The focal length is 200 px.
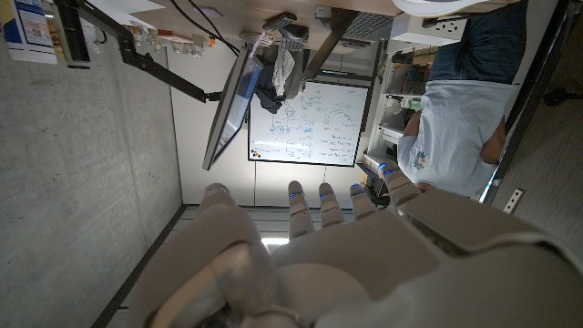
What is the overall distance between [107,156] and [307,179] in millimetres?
1868

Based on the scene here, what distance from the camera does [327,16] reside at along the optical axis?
59.8 cm

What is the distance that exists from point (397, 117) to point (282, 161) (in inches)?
50.49

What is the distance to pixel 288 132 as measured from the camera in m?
2.086

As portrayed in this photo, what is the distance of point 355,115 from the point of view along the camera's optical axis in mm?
2063

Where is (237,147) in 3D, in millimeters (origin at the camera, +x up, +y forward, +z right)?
(287, 2331, -637)

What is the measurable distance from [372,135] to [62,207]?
242.2cm

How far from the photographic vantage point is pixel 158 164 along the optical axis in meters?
1.923

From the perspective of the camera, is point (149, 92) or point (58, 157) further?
point (149, 92)

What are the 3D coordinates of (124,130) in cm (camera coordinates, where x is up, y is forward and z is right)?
(28.4, 143.8, -119.8)

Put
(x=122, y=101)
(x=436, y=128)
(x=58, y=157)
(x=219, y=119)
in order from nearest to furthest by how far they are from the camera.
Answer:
(x=219, y=119)
(x=58, y=157)
(x=436, y=128)
(x=122, y=101)

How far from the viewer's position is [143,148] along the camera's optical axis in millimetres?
1670

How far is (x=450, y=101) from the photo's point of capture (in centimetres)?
112.9

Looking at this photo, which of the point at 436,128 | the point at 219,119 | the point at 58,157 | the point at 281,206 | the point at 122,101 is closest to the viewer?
the point at 219,119

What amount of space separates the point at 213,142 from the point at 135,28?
38.06 inches

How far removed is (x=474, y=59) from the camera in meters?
1.039

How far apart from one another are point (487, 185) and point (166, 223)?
2.897 metres

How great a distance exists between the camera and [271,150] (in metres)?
2.143

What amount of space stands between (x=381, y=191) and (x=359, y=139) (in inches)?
22.39

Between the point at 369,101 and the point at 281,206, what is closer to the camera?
the point at 369,101

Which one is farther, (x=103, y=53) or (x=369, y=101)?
(x=369, y=101)

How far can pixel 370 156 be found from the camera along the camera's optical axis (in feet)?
7.444

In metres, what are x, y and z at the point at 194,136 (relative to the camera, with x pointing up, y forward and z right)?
(0.387, 2.244, -1.089)
